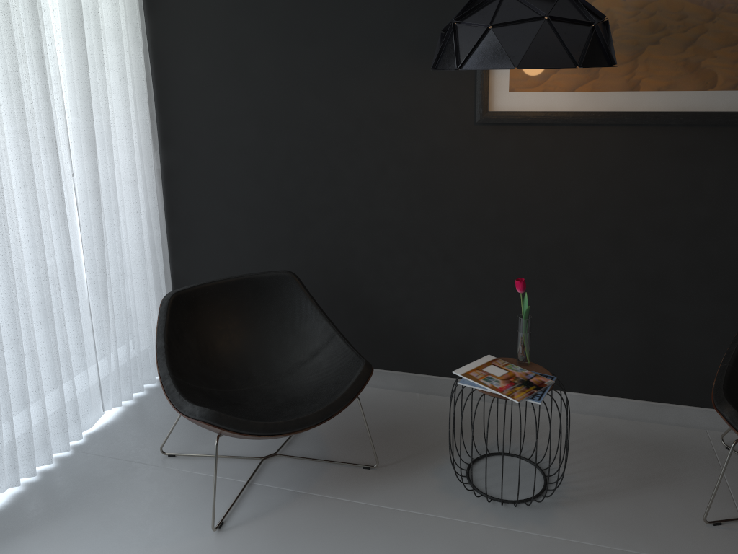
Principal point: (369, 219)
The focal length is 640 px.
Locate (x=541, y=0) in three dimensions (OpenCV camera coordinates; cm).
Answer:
(52, -66, 191)

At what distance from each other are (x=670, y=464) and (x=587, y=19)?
1.81m

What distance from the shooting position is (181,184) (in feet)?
10.8

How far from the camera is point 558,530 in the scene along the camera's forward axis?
7.28 feet

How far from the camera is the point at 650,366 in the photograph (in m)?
2.82

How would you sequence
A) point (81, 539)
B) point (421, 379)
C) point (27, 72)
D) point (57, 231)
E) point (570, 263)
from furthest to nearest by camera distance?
1. point (421, 379)
2. point (570, 263)
3. point (57, 231)
4. point (27, 72)
5. point (81, 539)

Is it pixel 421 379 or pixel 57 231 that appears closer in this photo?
pixel 57 231

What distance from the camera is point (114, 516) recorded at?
2.33 metres

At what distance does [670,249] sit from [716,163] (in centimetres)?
39

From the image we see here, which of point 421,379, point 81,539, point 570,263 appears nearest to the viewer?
point 81,539

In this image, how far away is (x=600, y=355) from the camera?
287cm

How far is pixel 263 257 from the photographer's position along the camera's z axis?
10.6 ft

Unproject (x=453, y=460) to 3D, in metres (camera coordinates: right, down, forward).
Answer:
(0.32, 0.92, 2.43)

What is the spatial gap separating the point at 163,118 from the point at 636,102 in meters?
2.22

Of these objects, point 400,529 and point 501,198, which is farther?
point 501,198

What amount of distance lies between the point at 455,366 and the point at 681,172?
134 cm

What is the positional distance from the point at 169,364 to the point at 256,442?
0.60 meters

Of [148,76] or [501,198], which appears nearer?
[501,198]

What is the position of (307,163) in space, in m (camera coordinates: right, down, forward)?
(-0.30, -0.27, 3.05)

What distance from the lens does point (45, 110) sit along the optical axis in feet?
8.21

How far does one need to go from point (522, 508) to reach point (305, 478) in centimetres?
84

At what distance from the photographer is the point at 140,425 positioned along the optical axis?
293 centimetres

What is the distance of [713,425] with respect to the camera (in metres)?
2.79
